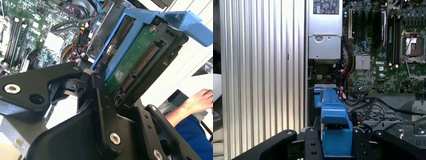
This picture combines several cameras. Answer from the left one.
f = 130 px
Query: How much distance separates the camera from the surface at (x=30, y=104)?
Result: 0.063 m.
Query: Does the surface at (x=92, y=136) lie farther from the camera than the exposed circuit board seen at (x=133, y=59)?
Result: No.
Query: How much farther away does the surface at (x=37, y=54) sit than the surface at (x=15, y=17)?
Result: 0.060 m.
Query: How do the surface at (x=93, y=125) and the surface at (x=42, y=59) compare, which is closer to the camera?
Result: The surface at (x=93, y=125).
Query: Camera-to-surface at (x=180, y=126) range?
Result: 0.854 m.
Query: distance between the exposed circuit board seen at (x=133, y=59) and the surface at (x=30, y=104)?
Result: 0.076 m.
